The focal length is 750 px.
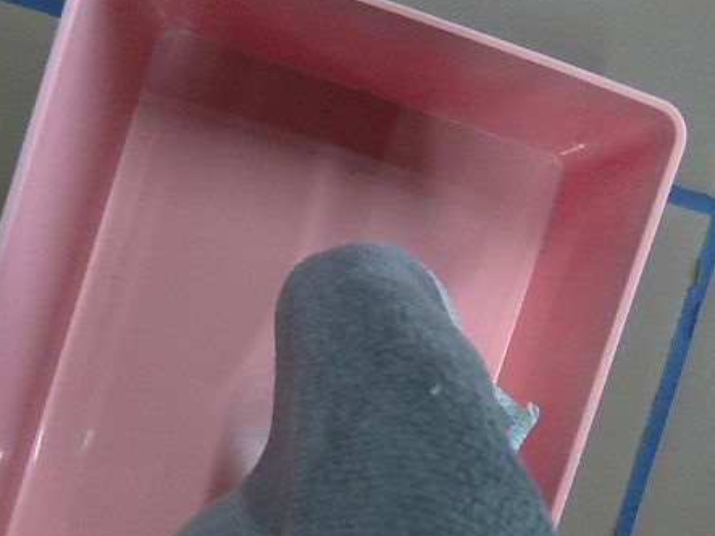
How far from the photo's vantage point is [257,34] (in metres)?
0.36

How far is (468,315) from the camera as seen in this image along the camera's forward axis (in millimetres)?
398

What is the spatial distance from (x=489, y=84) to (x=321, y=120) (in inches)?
3.70

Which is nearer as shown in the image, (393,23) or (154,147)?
(393,23)

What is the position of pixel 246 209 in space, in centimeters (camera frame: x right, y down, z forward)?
(-5.7, -3.0, 38.6)

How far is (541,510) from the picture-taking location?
16.0 centimetres

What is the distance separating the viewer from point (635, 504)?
411 millimetres

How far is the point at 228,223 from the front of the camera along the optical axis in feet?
1.26

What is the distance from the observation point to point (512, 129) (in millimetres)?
382

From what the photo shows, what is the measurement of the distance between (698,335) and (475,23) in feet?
0.68

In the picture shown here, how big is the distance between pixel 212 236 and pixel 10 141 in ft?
0.36

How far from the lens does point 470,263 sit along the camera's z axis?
397mm

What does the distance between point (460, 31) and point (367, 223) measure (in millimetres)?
125

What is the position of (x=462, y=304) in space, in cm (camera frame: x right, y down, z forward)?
(5.6, 1.9, 39.7)

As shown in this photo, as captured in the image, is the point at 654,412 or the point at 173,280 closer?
the point at 173,280

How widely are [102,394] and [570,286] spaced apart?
240 mm

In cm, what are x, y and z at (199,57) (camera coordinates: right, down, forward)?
(-8.0, -10.6, 38.0)

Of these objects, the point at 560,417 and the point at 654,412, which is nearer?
the point at 560,417

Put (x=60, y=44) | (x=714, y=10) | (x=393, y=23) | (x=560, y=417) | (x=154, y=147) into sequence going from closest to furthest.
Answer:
(x=60, y=44)
(x=393, y=23)
(x=560, y=417)
(x=154, y=147)
(x=714, y=10)

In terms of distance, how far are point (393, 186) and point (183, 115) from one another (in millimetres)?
113

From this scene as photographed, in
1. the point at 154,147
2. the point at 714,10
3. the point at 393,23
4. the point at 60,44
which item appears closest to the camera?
the point at 60,44

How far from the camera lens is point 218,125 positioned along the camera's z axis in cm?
38.3

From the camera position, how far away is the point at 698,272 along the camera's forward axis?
410mm
